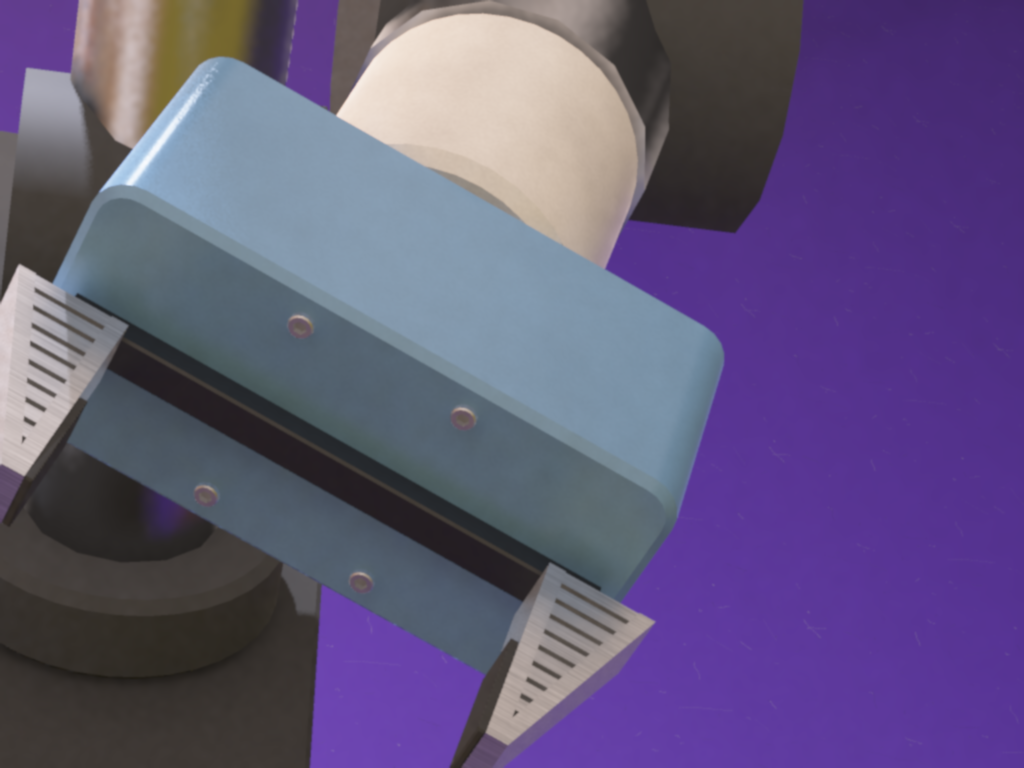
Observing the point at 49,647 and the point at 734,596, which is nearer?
the point at 49,647

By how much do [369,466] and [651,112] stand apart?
148 millimetres

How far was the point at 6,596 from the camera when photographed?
0.913 m

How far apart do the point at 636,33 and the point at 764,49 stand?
0.036 meters

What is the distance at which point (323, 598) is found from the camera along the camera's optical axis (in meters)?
2.262

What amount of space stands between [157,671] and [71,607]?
4.1cm

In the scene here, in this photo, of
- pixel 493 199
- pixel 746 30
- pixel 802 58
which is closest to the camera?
pixel 493 199

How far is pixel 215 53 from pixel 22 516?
0.197 meters

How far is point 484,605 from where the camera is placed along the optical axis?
0.501 m

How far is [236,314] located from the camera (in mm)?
479

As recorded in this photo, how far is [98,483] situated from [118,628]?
5.1 cm

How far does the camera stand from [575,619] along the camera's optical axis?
0.477 metres

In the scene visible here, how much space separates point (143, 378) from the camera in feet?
1.588

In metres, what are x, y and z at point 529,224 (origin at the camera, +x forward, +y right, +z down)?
(0.527, 0.004, -0.032)

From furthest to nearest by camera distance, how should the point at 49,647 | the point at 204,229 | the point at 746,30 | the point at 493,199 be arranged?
the point at 49,647 → the point at 746,30 → the point at 493,199 → the point at 204,229

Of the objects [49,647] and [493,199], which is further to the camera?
[49,647]

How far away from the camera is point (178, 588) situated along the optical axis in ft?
3.012

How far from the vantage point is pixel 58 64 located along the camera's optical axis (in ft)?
9.977

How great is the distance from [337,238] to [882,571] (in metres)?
2.022

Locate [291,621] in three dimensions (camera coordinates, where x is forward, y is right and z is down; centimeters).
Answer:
(97.3, -8.2, 8.8)

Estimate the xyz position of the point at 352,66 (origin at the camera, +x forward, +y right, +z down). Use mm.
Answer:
(648, -39, -78)

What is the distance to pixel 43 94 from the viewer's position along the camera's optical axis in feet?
2.811

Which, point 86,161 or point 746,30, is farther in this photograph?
point 86,161
